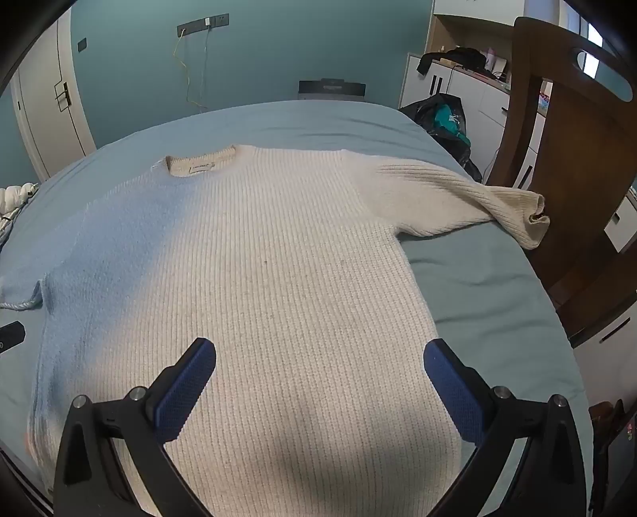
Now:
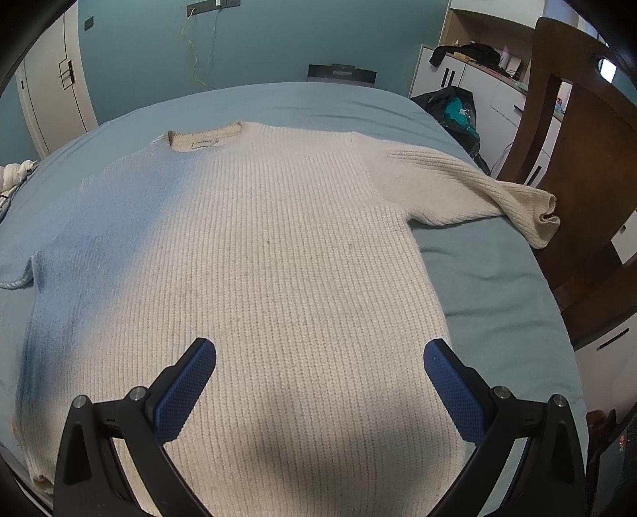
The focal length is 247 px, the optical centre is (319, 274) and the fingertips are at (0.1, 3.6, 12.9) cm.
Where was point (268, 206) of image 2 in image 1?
[264, 228]
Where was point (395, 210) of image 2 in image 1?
[384, 225]
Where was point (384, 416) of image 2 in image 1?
[380, 418]
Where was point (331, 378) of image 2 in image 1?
[328, 386]
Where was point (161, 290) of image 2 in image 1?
[168, 311]
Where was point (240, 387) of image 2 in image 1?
[245, 397]
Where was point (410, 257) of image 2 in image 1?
[399, 269]
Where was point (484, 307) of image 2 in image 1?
[476, 311]
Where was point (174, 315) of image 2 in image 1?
[182, 333]
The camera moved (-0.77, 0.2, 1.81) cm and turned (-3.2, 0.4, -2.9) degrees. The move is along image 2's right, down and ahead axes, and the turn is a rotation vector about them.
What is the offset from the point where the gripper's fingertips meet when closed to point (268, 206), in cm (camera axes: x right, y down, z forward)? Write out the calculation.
In image 1: (264, 228)
Lens distortion: small
Corrected for the turn = (264, 228) rotated by (3.2, -0.4, 2.9) degrees = (264, 211)
Disparity in y = 211 − 206 = 5 px, too small to triangulate
Depth ≈ 27.5 cm
Right of the camera ≈ -6.0 cm
Down from the camera ≈ -7.9 cm
From the fingertips = (right, down, depth) − fingertips = (-6.0, -7.9, 27.5) − (0.1, 3.6, 12.9) = (-6.1, -11.5, 14.6) cm
Between the fingers? no
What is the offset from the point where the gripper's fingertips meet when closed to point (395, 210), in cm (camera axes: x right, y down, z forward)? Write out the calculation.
In image 1: (384, 225)
Lens distortion: small
Corrected for the turn = (384, 225) rotated by (3.2, -0.4, 2.9) degrees = (386, 214)
Disparity in x = 386 − 395 = -9 px, too small to triangulate
Depth ≈ 28.9 cm
Right of the camera ≈ 9.5 cm
Down from the camera ≈ -8.0 cm
From the fingertips = (right, down, depth) − fingertips = (9.5, -8.0, 28.9) − (0.1, 3.6, 12.9) = (9.4, -11.6, 16.0) cm
Between the fingers? no
